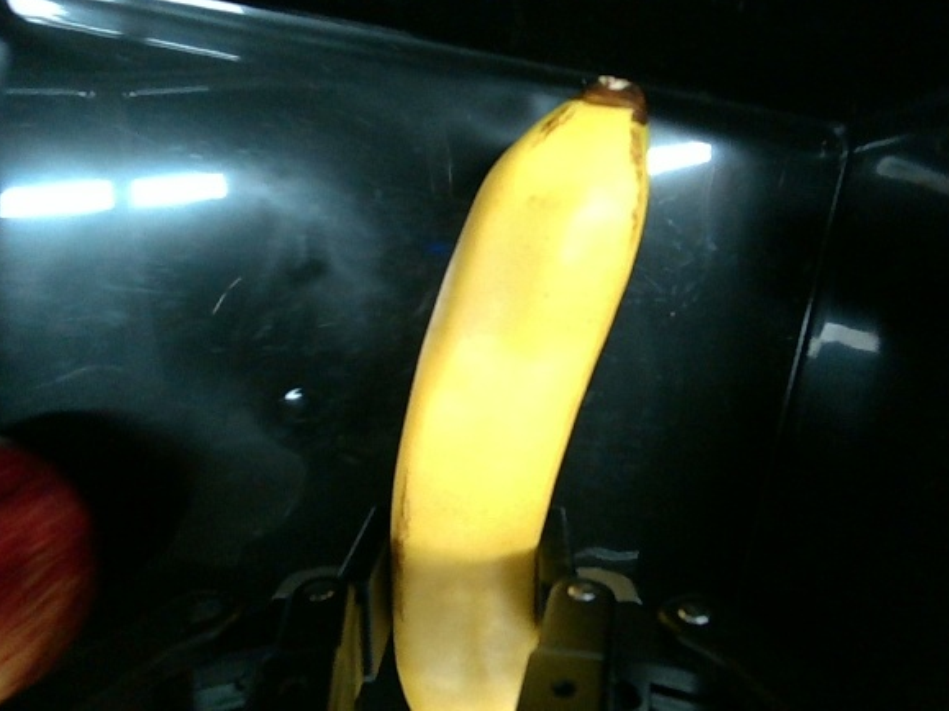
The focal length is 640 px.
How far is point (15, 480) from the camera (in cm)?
15.2
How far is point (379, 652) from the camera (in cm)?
13.0
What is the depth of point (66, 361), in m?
0.18
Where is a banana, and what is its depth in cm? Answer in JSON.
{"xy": [546, 248], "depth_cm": 11.7}
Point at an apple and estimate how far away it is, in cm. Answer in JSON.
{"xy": [36, 564], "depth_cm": 14.4}
